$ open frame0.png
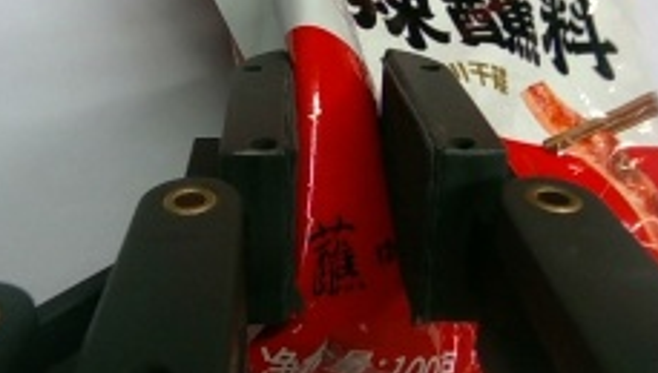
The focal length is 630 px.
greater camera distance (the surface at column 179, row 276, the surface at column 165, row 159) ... The surface at column 165, row 159
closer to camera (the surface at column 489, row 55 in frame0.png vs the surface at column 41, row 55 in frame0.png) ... The surface at column 41, row 55 in frame0.png
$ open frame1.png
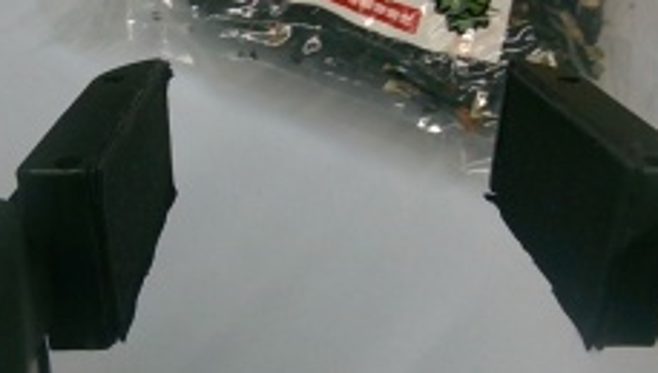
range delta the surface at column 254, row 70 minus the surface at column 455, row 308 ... 4.0 cm
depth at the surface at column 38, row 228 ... 7.6 cm
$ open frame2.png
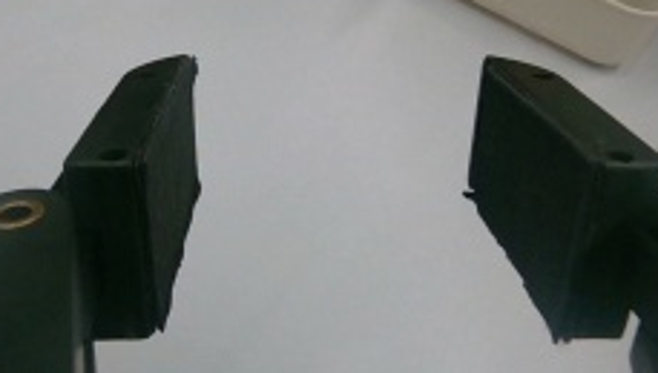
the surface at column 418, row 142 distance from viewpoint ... 35.0 cm
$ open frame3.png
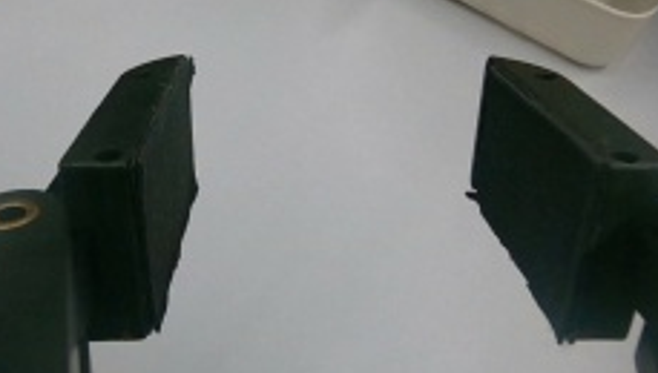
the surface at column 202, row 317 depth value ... 26.1 cm
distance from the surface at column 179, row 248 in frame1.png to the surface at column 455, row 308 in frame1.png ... 9.9 cm
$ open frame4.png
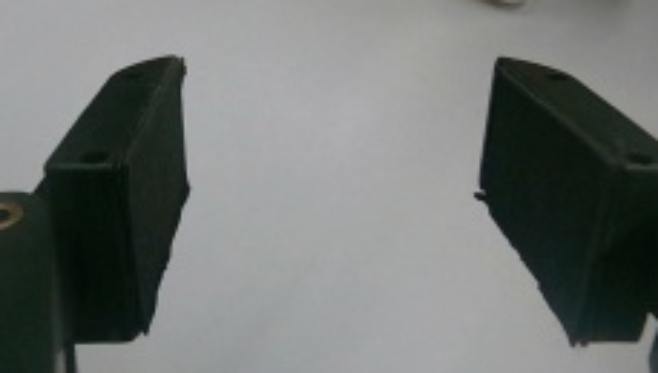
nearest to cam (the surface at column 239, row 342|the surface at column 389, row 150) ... The surface at column 239, row 342
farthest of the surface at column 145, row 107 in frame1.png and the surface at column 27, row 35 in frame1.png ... The surface at column 27, row 35 in frame1.png
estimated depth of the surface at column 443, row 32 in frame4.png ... 39.0 cm
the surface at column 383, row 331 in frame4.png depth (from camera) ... 25.3 cm
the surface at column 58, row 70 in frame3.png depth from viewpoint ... 33.4 cm
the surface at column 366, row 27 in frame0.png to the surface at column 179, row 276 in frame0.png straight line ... 8.1 cm
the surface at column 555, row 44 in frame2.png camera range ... 42.9 cm
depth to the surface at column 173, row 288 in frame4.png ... 24.7 cm
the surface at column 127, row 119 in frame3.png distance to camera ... 8.7 cm
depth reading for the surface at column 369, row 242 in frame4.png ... 27.9 cm
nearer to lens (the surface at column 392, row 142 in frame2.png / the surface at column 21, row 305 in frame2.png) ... The surface at column 21, row 305 in frame2.png
